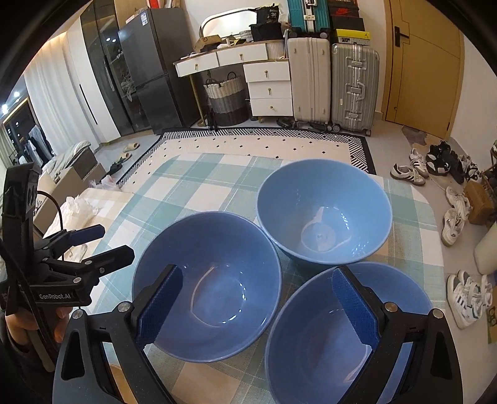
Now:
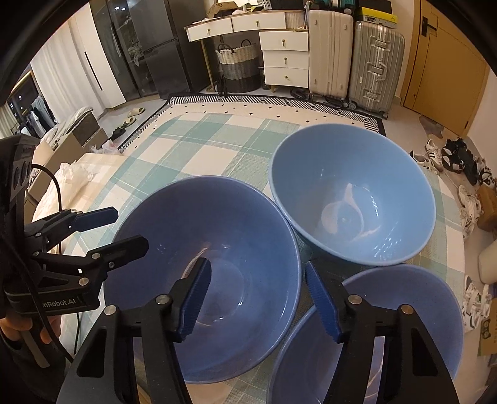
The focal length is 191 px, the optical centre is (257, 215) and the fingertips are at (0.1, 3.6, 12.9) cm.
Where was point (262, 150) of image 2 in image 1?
[251, 185]
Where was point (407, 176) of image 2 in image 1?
[369, 194]
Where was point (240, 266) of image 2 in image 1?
[240, 278]
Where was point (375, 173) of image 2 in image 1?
[345, 195]
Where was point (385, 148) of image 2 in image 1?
[349, 174]
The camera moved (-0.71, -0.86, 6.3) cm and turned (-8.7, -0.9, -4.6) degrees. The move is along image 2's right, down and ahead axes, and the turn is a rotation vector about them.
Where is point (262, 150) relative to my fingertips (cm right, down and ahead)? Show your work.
Same point in image 1: (251, 185)
Lens distortion: small
Corrected for the turn = (251, 185) rotated by (8.7, 0.9, 4.6) degrees = (258, 154)
Parallax in x = 258 - 262 = -4 px, too small to triangulate
Depth ≈ 32.2 cm
Right of the camera ≈ 0.9 cm
Down from the camera ≈ -11.4 cm
Offset = (right, down, depth) - fingertips = (0.9, -11.4, 32.2) - (0.1, 3.6, 12.9) = (0.8, -15.0, 19.3) cm
Between the fingers? no
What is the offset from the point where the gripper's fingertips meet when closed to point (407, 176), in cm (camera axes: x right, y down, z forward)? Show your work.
Same point in image 1: (369, 194)
Lens distortion: too large to triangulate
Depth ≈ 17.0 cm
Right of the camera ≈ 17.6 cm
Down from the camera ≈ -4.6 cm
Offset = (right, down, depth) - fingertips = (17.6, -4.6, 17.0) - (0.1, 3.6, 12.9) = (17.5, -8.2, 4.1) cm
Between the fingers? no
